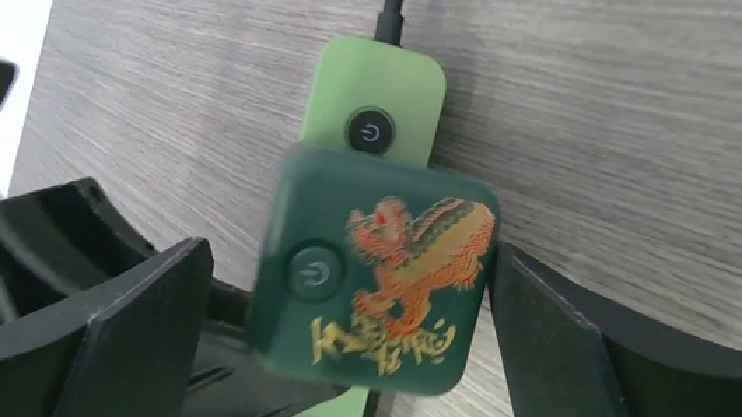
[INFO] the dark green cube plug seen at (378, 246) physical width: 5.5 centimetres
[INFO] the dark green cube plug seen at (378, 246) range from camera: 13.1 centimetres
